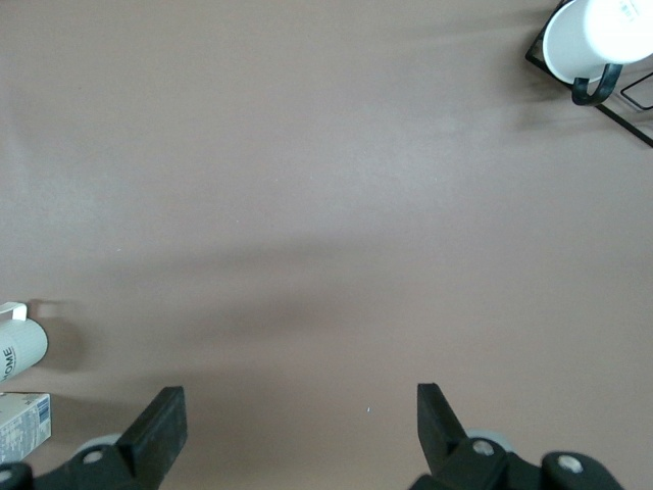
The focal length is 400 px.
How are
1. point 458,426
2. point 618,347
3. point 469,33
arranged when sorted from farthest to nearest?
1. point 618,347
2. point 469,33
3. point 458,426

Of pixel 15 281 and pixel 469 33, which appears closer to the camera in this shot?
pixel 469 33

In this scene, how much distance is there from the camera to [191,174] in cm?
56.0

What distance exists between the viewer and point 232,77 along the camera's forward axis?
543 mm

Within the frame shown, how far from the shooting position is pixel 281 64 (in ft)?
1.768

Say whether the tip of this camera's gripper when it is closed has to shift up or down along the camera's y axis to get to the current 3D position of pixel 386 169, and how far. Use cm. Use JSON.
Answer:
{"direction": "up", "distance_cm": 16.7}

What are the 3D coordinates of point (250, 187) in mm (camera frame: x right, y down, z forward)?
(-111, -84, 560)

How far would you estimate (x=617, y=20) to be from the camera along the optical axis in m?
0.392

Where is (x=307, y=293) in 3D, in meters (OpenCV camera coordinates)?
(-0.031, 0.068, 0.577)

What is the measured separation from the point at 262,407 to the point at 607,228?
1.860ft

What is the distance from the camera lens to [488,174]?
0.549 metres

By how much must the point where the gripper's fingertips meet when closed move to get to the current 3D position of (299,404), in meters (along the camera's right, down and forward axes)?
(-0.034, 0.180, 0.433)

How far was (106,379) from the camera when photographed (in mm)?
601

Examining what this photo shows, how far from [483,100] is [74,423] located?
2.544ft

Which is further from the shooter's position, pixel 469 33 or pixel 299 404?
pixel 299 404

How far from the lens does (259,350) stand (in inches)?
23.18

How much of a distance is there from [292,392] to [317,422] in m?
0.061

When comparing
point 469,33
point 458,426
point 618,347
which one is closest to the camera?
point 458,426

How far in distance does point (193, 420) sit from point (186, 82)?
1.638ft

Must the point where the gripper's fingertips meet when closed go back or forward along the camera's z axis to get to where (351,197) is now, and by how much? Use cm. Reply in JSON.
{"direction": "forward", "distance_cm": 39.5}

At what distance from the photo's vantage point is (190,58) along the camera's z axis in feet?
1.775

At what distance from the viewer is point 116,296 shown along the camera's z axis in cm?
58.5

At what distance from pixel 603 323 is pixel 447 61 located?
0.436m

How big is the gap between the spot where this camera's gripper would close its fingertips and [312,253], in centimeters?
40.9

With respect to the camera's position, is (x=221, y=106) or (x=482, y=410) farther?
(x=482, y=410)

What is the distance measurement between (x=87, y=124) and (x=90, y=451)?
1.896 ft

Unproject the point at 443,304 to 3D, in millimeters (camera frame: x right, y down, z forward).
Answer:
(166, 84, 573)
